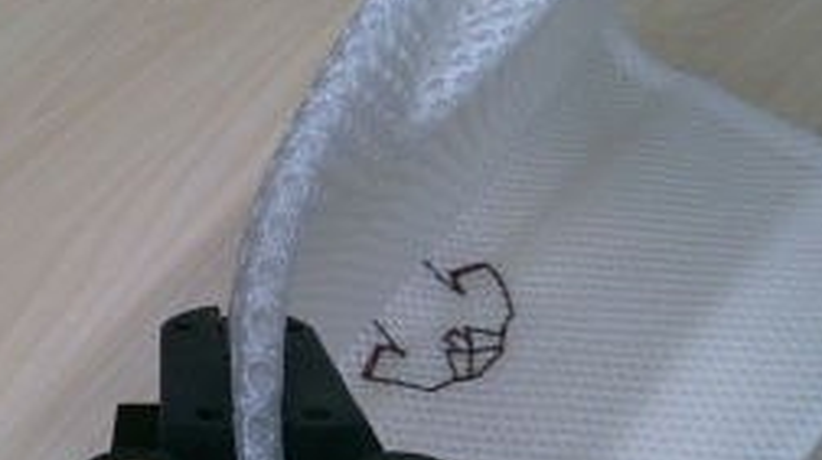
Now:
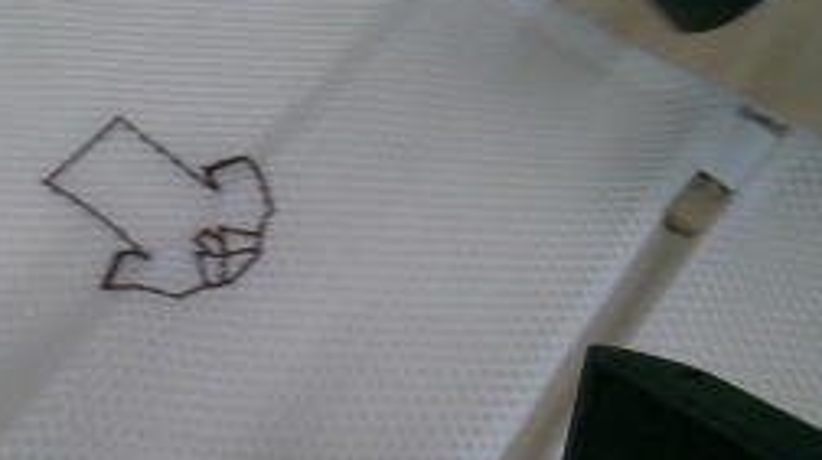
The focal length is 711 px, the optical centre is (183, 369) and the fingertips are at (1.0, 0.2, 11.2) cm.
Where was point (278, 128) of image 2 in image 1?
[517, 239]
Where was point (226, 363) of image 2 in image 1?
[476, 450]
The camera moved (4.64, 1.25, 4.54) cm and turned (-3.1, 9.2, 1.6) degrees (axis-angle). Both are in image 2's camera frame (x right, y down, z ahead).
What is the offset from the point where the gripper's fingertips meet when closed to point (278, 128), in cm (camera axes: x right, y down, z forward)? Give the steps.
Same point in image 1: (517, 239)
Lens distortion: small
Without the rotation = (517, 239) rotated by (3.1, -9.2, -1.6) degrees = (385, 200)
Shift in x = 385 − 278 = 107 px
Pixels from centre = 385 − 183 = 202 px
Depth = (focal length × move right − pixels from centre × move ahead) ÷ shift = (711 × 4.64 − 202 × 4.54) ÷ 107 = (3299.04 − 917.08) ÷ 107 = 2381.96 ÷ 107 = 22.3 cm
Right of the camera = (x − centre x) × depth ÷ focal length = (278 − 183) × 22.3 ÷ 711 = 3.0 cm
Down from the camera = (y − centre y) × depth ÷ focal length = (128 − 369) × 22.3 ÷ 711 = -7.6 cm
From the fingertips = (right, down, depth) − fingertips = (3.0, -7.6, 22.3) − (1.0, 0.2, 11.2) = (2.0, -7.8, 11.1) cm
Between the fingers? no
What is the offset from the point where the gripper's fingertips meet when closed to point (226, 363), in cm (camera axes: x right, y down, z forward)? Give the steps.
Same point in image 1: (476, 450)
Lens distortion: small
Without the rotation = (476, 450) rotated by (3.1, -9.2, -1.6) degrees = (350, 402)
Shift in x = 350 − 226 = 124 px
Pixels from centre = 350 − 183 = 167 px
Depth = (focal length × move right − pixels from centre × move ahead) ÷ shift = (711 × 4.64 − 167 × 4.54) ÷ 124 = (3299.04 − 758.18) ÷ 124 = 2540.86 ÷ 124 = 20.5 cm
Right of the camera = (x − centre x) × depth ÷ focal length = (226 − 183) × 20.5 ÷ 711 = 1.2 cm
Down from the camera = (y − centre y) × depth ÷ focal length = (363 − 369) × 20.5 ÷ 711 = -0.2 cm
From the fingertips = (right, down, depth) − fingertips = (1.2, -0.2, 20.5) − (1.0, 0.2, 11.2) = (0.2, -0.4, 9.3) cm
Between the fingers? no
